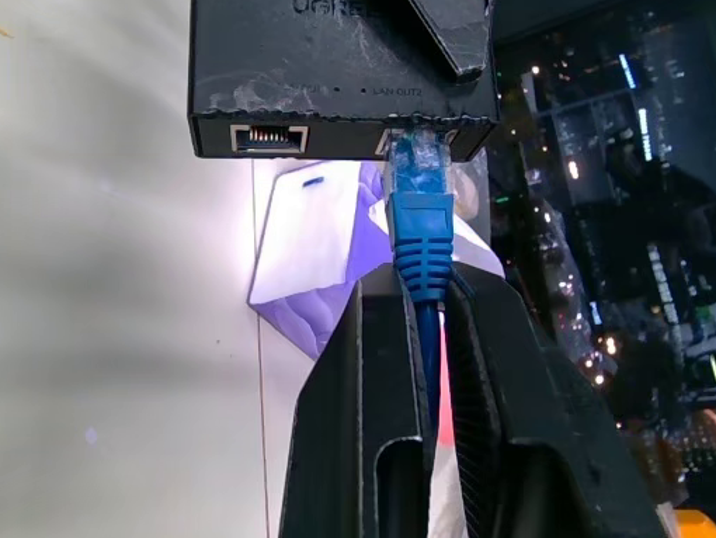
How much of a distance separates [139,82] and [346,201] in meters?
0.124

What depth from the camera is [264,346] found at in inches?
13.11

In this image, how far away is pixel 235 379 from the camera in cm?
29.9

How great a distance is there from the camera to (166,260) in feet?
0.885

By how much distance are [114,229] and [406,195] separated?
18.4cm

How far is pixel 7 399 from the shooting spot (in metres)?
0.178

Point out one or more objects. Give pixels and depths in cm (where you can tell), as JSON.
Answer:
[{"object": "blue boot", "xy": [421, 232], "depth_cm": 9.4}, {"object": "clear plug", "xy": [416, 158]}]

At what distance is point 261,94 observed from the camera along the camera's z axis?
94mm

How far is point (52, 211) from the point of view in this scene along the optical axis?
0.212 m

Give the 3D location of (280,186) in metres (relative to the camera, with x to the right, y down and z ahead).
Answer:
(-0.050, -0.053, 0.353)

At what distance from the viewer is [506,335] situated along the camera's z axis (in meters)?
0.071

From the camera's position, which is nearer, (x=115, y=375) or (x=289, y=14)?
(x=289, y=14)

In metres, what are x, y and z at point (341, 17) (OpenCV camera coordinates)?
(-0.003, -0.045, 0.099)

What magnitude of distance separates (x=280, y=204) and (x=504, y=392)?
294 mm

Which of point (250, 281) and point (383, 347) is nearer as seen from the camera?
point (383, 347)

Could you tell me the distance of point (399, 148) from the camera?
0.330 feet

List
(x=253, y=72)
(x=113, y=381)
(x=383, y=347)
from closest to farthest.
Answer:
1. (x=383, y=347)
2. (x=253, y=72)
3. (x=113, y=381)
